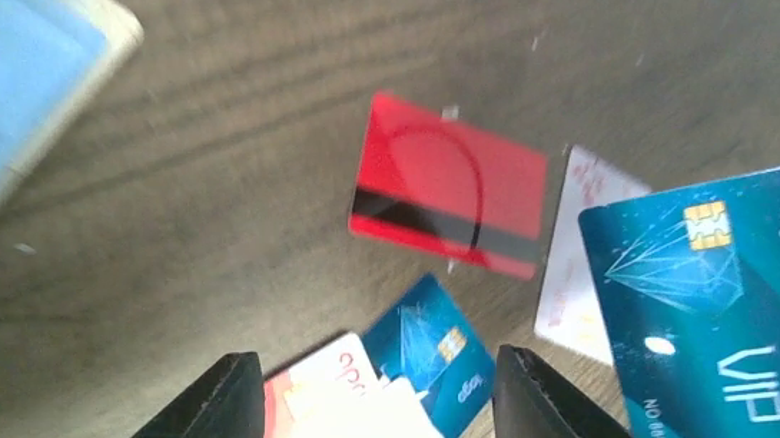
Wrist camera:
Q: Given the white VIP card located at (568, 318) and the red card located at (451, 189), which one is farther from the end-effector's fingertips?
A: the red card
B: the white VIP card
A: B
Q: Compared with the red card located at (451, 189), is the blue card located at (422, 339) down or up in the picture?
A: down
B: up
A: A
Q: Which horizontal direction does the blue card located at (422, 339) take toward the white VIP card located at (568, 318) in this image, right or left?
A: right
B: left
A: A
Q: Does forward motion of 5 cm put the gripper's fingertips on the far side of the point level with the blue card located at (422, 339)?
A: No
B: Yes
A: A
